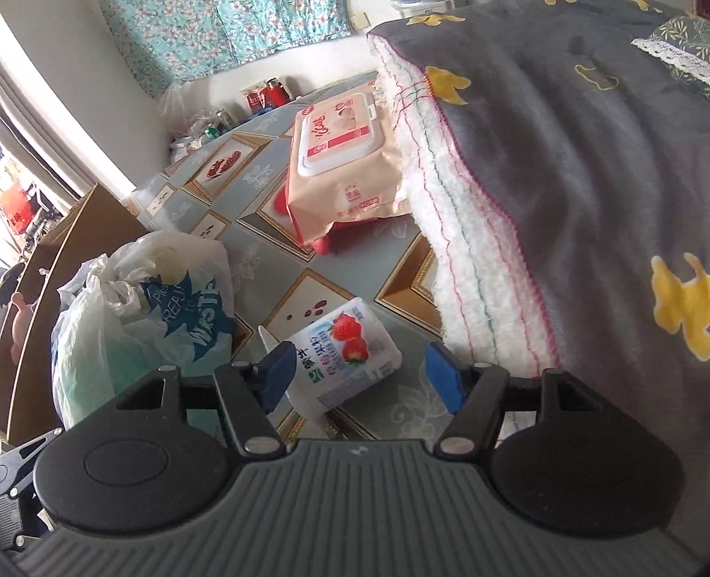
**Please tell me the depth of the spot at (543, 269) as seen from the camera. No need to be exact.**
0.14 m

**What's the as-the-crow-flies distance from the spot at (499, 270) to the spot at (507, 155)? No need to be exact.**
0.09 m

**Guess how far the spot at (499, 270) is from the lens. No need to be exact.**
0.15 m

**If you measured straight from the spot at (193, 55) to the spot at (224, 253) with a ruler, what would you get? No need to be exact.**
1.74 m

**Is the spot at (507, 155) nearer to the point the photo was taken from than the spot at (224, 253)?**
yes

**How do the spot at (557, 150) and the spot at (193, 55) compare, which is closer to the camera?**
the spot at (557, 150)

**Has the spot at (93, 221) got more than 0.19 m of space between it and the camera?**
yes

